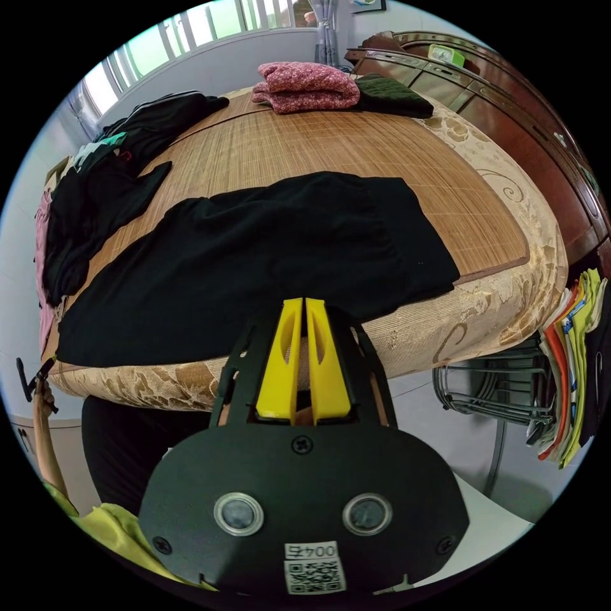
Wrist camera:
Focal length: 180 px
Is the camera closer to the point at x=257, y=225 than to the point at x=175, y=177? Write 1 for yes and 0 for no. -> 1
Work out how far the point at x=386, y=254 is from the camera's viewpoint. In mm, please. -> 216
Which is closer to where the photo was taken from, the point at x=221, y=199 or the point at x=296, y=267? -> point at x=296, y=267
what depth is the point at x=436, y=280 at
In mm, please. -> 199
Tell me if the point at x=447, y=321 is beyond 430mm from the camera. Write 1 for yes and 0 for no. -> 0
